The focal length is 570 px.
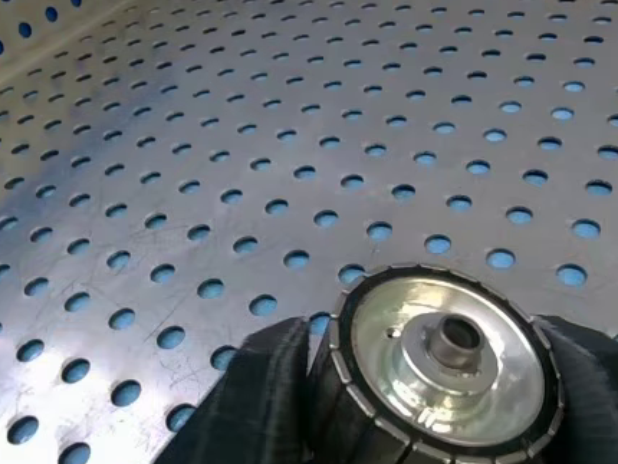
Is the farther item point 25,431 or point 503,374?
point 25,431

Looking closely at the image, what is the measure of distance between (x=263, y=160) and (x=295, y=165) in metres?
0.012

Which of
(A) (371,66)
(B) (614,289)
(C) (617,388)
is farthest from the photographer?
(A) (371,66)

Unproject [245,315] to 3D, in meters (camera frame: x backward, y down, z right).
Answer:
(-0.130, 0.019, -0.014)

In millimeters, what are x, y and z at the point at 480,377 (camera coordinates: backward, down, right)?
(-84, 22, 26)

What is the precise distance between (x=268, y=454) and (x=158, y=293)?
0.079 metres

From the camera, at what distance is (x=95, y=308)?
0.459 feet

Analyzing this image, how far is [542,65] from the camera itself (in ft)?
0.617

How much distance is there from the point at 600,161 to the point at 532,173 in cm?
1.8

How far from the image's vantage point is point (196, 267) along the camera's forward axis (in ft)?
0.472

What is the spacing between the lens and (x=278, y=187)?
164mm

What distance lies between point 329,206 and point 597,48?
11.4cm

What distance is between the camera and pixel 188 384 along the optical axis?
0.119 m

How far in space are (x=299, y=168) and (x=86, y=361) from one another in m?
0.079

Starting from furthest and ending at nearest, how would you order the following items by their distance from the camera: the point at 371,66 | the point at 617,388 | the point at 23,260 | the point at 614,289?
1. the point at 371,66
2. the point at 23,260
3. the point at 614,289
4. the point at 617,388

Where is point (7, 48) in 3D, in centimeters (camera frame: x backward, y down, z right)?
(-25.5, -7.8, -12.7)

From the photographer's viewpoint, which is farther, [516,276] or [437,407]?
[516,276]

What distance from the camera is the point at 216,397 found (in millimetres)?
78

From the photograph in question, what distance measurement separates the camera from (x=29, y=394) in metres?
0.124

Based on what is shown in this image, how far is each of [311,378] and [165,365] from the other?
0.041 metres

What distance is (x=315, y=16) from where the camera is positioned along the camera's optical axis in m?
0.252

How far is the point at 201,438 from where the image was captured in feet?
0.228

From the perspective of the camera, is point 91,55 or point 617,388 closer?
point 617,388
